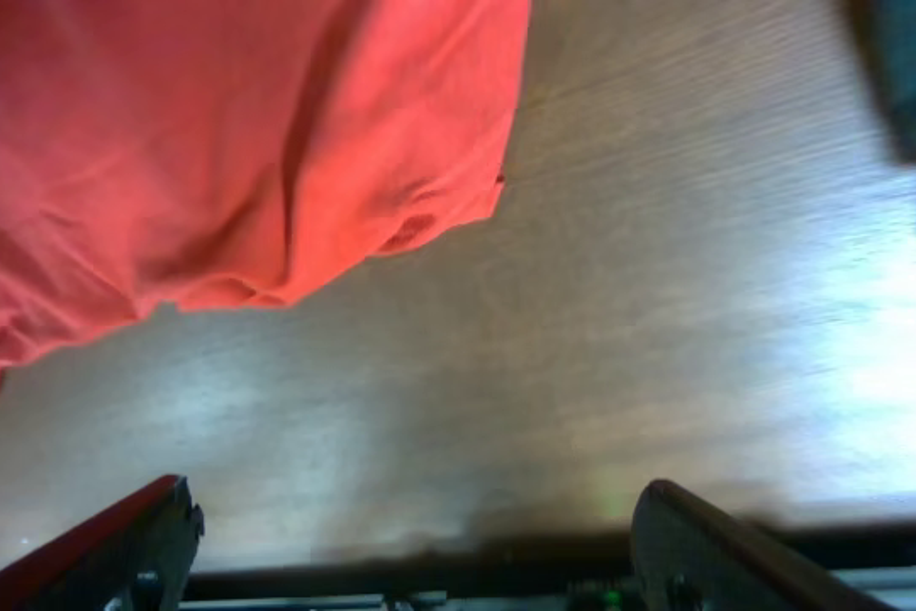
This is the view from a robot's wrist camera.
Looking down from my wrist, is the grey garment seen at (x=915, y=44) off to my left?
No.

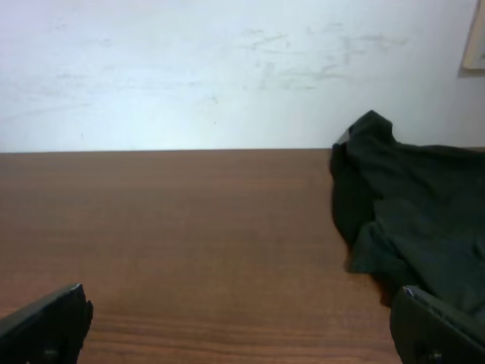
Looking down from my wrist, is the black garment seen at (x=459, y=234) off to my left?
No.

